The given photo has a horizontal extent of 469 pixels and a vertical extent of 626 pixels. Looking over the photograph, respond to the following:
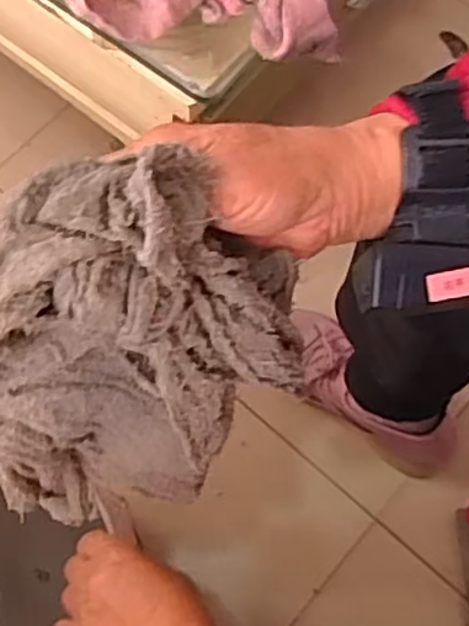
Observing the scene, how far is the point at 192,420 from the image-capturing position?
33.1 centimetres

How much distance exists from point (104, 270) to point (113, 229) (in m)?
0.015

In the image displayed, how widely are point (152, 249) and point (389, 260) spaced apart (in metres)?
0.124

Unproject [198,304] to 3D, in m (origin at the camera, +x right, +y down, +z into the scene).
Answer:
(-0.015, -0.004, 0.310)

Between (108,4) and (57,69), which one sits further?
(57,69)

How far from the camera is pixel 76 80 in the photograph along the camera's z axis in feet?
2.602

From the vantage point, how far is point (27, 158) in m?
0.902

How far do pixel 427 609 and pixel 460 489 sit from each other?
121mm

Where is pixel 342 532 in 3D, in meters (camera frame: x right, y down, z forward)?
(0.108, 0.223, 0.801)

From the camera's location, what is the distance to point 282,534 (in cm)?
79.0

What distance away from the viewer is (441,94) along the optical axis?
1.107 ft

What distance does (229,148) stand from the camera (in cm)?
31.1

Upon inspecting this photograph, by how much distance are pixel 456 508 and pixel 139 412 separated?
565mm

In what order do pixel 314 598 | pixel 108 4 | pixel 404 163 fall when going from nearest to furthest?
pixel 404 163 < pixel 108 4 < pixel 314 598

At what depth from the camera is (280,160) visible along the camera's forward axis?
31.2cm

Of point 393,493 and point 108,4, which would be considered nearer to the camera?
point 108,4

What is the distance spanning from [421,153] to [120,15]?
22.1 cm

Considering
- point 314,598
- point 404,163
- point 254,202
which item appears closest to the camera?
point 254,202

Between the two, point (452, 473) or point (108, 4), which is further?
point (452, 473)

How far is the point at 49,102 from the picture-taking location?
2.993 feet

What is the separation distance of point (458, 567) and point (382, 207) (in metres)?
0.556

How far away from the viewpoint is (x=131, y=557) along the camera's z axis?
19.05 inches

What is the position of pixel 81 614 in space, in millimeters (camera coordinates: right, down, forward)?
(-97, 189, 482)
